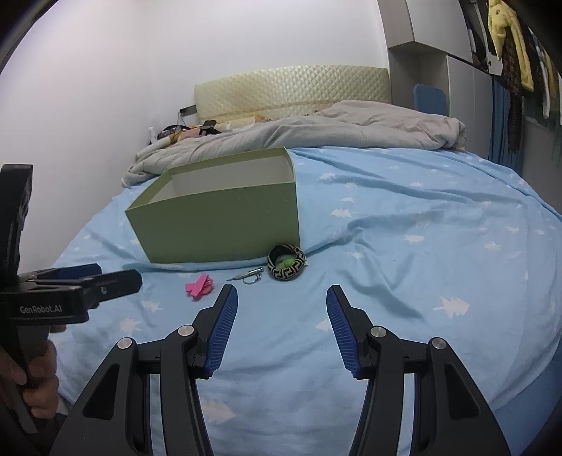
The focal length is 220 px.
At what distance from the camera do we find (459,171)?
18.98 inches

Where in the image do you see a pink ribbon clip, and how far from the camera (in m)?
(199, 286), 0.248 m

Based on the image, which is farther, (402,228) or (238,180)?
(238,180)

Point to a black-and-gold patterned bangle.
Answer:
(286, 267)

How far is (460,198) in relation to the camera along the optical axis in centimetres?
34.9

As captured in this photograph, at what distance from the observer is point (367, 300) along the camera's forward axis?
212mm

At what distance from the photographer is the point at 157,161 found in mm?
762

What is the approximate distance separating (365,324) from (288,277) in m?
0.182

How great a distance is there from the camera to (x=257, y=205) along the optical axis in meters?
0.255

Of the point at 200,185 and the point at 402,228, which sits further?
the point at 200,185

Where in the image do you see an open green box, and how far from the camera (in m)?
(225, 225), 0.269 m

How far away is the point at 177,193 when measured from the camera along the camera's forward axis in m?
0.415

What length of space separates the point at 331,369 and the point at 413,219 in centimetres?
27.9

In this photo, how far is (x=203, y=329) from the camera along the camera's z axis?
76 millimetres

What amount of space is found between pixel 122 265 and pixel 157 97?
2.052m

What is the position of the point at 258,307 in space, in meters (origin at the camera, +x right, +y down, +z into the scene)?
(-0.023, 0.081, 0.229)

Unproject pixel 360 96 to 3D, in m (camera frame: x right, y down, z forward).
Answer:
(0.709, -1.206, 1.510)

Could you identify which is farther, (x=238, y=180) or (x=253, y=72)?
(x=253, y=72)

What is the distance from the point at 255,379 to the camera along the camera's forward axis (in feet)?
0.510

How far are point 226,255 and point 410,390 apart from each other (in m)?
0.271
